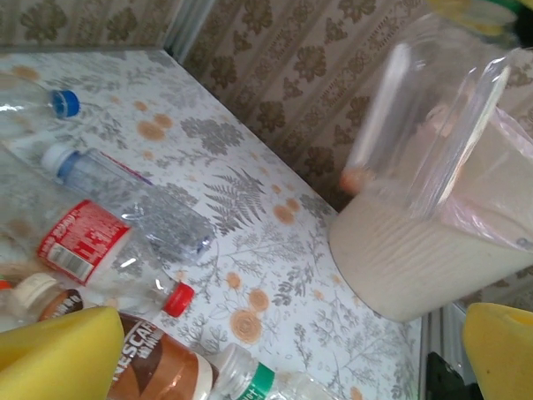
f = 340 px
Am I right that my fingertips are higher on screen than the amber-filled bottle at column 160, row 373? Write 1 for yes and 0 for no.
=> 1
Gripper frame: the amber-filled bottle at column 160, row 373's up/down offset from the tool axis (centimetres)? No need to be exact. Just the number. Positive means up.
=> -15
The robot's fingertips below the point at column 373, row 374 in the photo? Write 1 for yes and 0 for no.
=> 0
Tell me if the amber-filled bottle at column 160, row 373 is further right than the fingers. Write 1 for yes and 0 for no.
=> 0
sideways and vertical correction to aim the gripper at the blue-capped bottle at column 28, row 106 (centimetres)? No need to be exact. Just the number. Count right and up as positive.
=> -26, 0
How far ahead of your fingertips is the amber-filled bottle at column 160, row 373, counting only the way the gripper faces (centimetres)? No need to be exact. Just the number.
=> 9
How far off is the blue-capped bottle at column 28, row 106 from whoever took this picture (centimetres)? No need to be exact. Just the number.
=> 34
